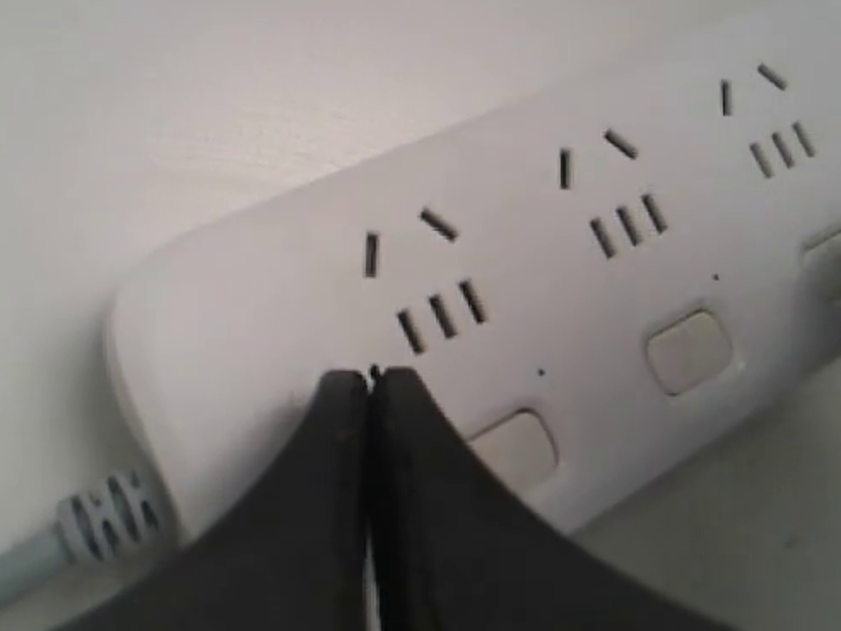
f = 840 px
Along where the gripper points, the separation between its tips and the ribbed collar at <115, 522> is 0.7 cm.
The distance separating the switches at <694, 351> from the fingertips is 7.5 cm.
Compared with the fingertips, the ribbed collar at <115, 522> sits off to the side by 3.9 cm to the left.
